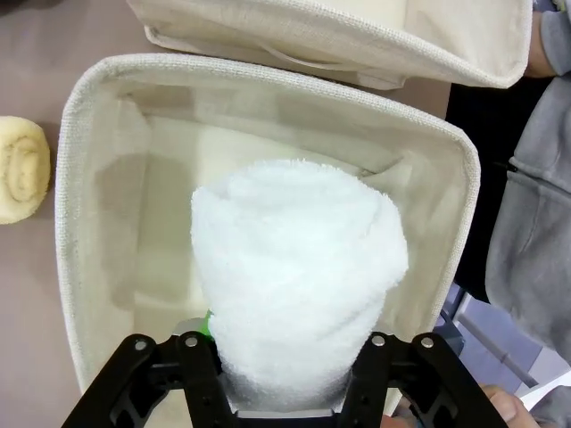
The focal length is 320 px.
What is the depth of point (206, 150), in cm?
24.3
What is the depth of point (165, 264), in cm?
26.0
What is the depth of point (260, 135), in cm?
24.6
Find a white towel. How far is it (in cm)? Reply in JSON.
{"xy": [300, 245], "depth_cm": 8.4}
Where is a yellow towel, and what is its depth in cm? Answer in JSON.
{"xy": [24, 151], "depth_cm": 17.1}
